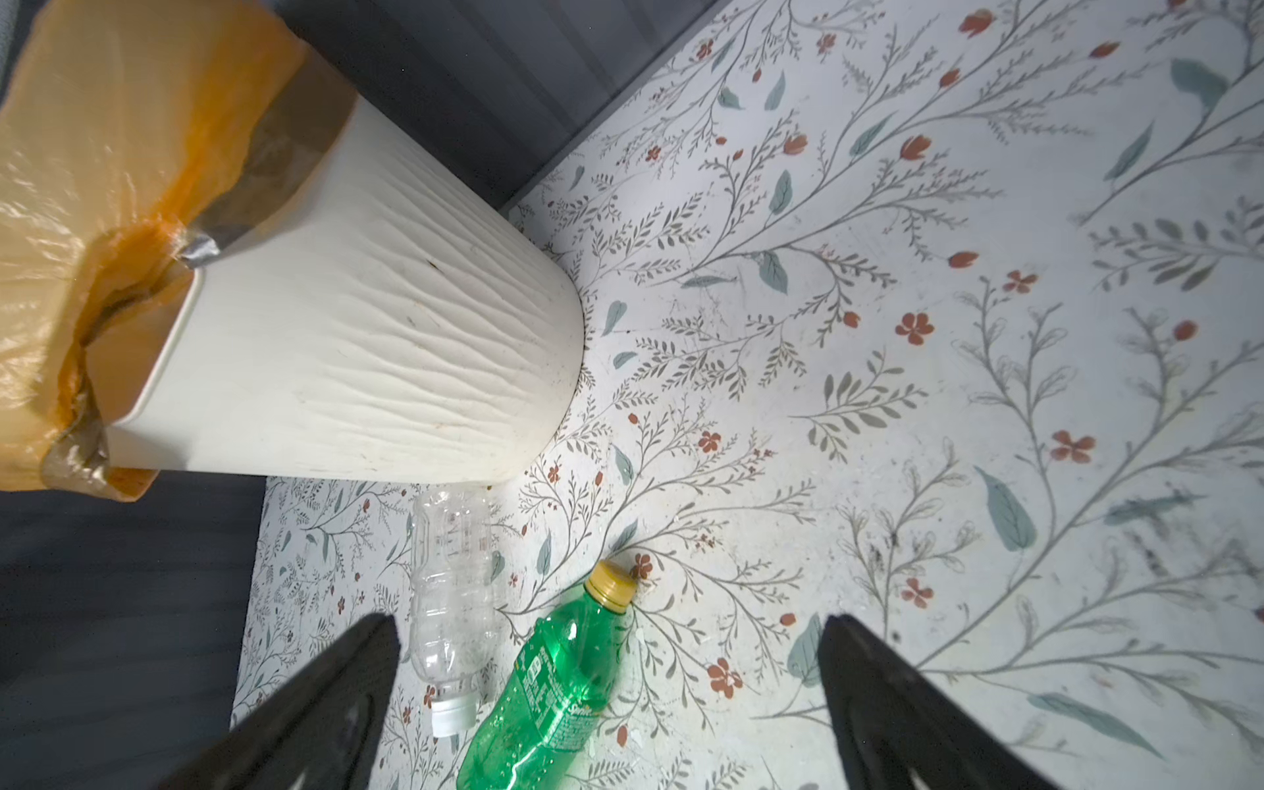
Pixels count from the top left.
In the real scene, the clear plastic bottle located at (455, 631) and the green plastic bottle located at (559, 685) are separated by 10.2 cm, point to point.
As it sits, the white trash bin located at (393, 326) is 23.7 cm tall.
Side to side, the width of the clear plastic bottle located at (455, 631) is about 6.4 cm.
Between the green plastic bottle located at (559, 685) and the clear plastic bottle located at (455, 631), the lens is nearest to the green plastic bottle.
